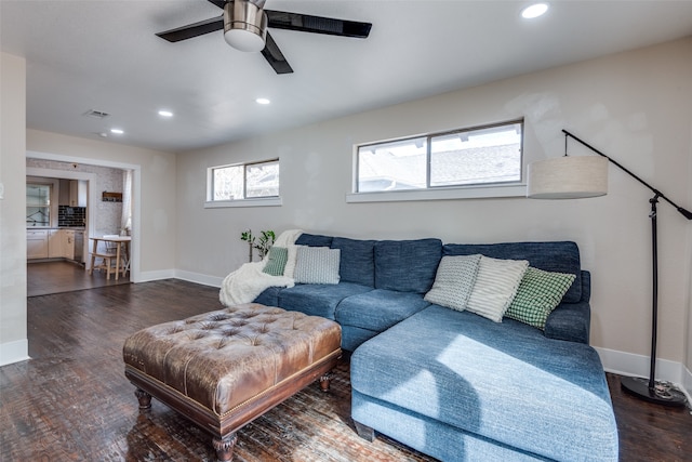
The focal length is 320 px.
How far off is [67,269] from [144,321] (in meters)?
5.39

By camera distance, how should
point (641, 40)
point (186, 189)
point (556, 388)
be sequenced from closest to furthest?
point (556, 388)
point (641, 40)
point (186, 189)

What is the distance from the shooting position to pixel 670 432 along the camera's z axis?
171 cm

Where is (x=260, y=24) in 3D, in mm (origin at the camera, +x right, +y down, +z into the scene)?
(-443, -1065, 1633)

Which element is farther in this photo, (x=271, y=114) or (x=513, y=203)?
(x=271, y=114)

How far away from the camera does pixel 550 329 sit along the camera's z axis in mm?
1807

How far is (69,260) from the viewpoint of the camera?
8.31 metres

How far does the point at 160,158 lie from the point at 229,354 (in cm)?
562

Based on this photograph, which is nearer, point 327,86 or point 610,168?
point 610,168

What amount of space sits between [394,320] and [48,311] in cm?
430

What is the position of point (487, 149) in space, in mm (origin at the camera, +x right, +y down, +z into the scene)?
(1357, -780, 3045)

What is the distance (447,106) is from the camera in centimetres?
316

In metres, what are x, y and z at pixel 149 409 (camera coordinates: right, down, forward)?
(-1.15, 1.05, 1.86)

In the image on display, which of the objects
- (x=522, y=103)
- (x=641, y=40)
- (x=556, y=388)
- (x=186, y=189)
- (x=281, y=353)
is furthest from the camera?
(x=186, y=189)

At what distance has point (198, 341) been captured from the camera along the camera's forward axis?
5.50 feet

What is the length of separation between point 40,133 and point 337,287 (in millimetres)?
4995

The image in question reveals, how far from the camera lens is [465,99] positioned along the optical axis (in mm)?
3059

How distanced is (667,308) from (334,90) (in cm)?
322

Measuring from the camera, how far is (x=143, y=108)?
3666mm

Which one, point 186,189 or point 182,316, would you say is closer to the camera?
point 182,316

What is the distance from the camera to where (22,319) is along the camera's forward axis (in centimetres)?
261

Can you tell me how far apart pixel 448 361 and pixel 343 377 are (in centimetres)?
111

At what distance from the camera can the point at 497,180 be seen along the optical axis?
297 centimetres
